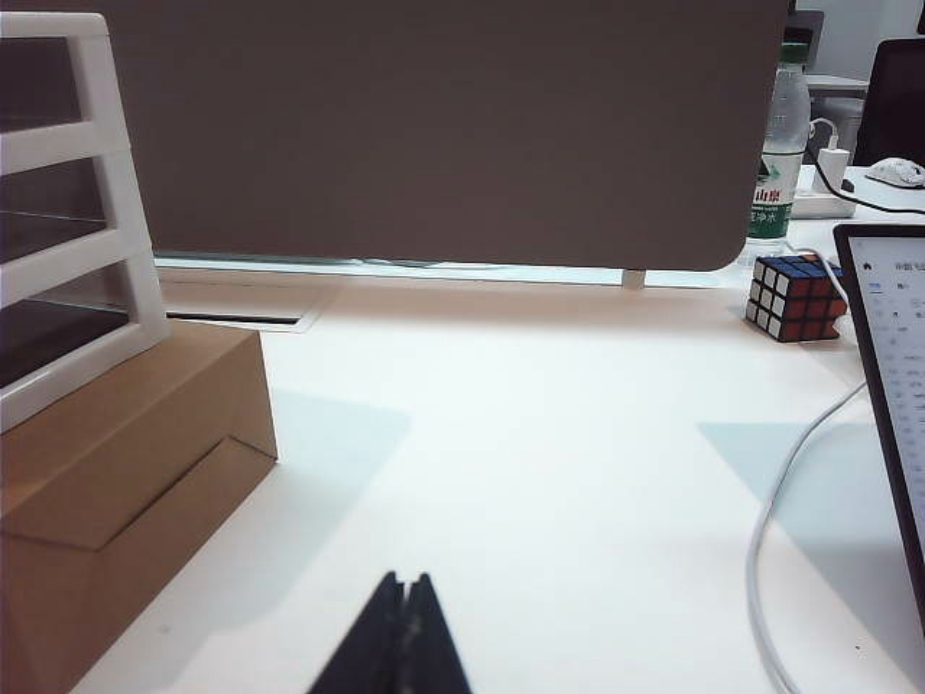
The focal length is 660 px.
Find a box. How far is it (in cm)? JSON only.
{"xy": [117, 477], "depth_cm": 28.0}
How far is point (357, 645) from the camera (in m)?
0.08
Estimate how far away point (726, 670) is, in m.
0.28
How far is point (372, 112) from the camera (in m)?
0.63
